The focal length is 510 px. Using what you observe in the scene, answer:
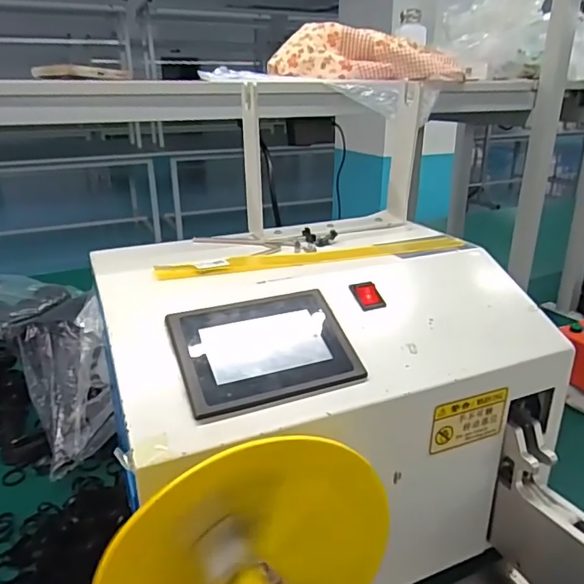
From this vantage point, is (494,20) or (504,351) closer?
(504,351)

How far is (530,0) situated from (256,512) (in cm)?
111.6

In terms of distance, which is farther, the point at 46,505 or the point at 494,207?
the point at 494,207

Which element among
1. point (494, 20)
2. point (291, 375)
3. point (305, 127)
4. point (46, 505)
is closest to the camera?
point (291, 375)

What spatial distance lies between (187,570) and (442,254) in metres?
0.39

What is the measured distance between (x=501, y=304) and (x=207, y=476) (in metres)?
0.34

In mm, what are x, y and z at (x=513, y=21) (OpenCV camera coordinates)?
(454, -555, 1051)

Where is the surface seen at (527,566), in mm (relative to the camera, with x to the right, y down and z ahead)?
(219, 256, 478)

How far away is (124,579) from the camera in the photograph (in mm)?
290

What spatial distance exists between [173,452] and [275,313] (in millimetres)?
148

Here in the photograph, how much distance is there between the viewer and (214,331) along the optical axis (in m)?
0.41

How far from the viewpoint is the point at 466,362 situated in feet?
1.43

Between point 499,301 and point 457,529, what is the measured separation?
23.3 cm

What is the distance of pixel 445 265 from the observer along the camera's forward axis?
0.53 m

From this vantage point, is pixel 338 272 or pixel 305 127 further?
pixel 305 127

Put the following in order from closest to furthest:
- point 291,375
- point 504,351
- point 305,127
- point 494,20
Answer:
1. point 291,375
2. point 504,351
3. point 305,127
4. point 494,20

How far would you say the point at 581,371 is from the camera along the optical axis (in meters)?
0.82

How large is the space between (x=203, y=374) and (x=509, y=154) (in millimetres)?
1084

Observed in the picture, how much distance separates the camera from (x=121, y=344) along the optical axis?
0.39 m

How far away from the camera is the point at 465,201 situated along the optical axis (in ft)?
4.44

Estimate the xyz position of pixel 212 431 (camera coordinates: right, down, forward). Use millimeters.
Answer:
(-55, 96, 353)

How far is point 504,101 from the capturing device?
0.93m

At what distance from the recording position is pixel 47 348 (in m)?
0.74
